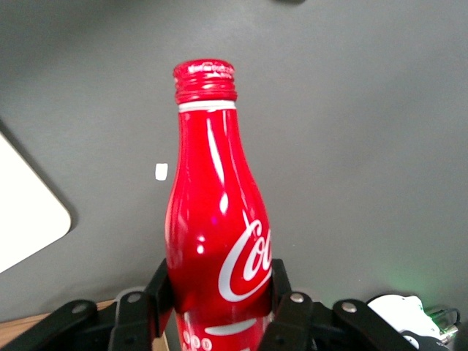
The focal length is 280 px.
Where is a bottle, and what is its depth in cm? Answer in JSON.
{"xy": [218, 234], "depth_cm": 11.5}
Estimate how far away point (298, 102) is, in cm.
49.1
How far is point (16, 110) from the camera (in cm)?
42.9
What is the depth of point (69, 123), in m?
0.445
